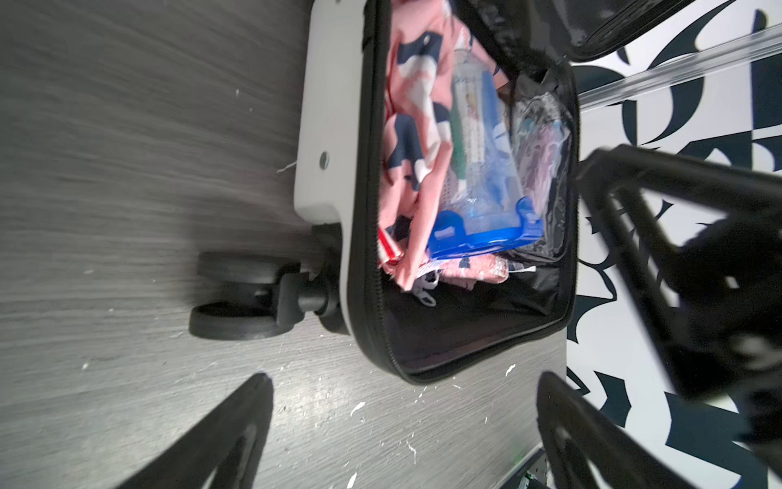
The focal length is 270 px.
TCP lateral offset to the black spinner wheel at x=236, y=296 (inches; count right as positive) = -3.7
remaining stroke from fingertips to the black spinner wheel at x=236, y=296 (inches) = 2.7
